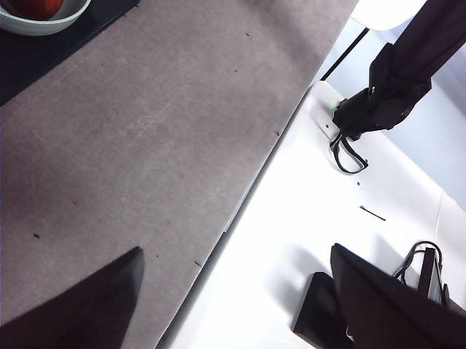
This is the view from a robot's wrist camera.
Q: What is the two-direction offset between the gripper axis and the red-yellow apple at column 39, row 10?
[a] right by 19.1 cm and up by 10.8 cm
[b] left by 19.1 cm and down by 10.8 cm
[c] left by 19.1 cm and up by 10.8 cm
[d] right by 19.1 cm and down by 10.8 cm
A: [c]
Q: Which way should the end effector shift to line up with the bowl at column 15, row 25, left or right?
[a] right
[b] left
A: [b]
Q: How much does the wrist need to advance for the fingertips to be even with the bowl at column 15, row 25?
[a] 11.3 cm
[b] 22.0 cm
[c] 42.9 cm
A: [b]
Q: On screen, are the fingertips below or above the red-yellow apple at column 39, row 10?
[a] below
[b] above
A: [a]
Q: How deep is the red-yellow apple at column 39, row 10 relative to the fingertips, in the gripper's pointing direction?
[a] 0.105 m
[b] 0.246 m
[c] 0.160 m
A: [b]
